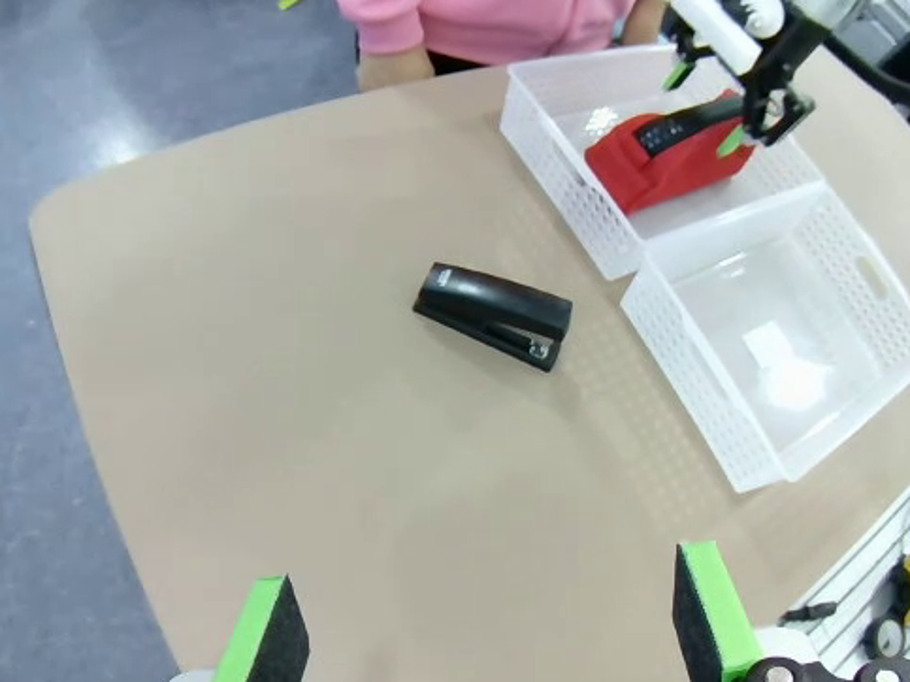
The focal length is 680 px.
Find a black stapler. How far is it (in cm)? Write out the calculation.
Position in the image: (517, 319)
Endpoints: (424, 284), (564, 338)
Span in the image = √((564 - 424)² + (338 - 284)²) = 150 px
True span ≈ 11.2 cm
Distance from the camera = focal length · true span / span in the image = 680 · 11.2 / 150 = 50.8 cm
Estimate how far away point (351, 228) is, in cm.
55.7
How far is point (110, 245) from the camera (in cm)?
51.3
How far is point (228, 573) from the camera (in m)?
0.431
